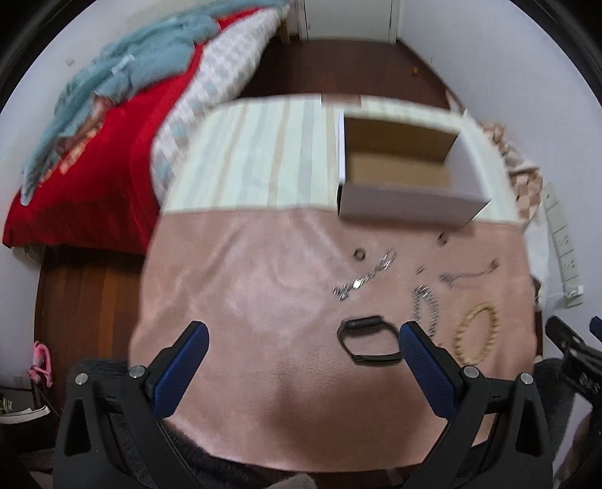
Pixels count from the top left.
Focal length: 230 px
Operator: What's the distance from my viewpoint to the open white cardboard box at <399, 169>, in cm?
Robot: 29.1 centimetres
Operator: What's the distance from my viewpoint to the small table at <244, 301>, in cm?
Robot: 24.6 centimetres
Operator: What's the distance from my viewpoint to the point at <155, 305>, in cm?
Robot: 24.7 centimetres
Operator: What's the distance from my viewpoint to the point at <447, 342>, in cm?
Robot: 21.1 centimetres
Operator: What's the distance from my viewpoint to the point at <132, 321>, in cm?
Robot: 70.8 centimetres
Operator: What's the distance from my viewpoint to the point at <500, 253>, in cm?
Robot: 23.8 centimetres
